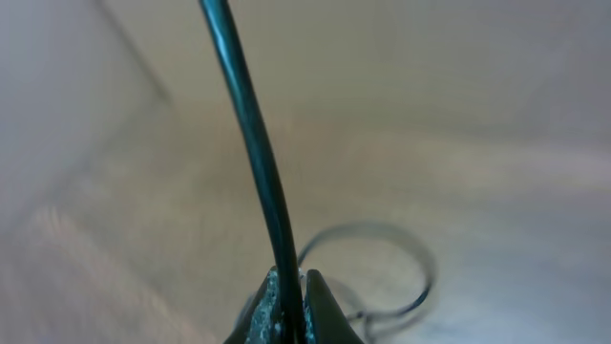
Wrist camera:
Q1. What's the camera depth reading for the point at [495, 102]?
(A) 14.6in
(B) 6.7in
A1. A

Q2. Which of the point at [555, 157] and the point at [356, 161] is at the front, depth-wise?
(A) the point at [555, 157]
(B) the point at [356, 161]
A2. A

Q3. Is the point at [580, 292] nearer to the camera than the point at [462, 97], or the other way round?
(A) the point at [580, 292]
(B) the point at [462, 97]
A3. A

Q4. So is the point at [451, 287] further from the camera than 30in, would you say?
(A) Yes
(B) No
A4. B

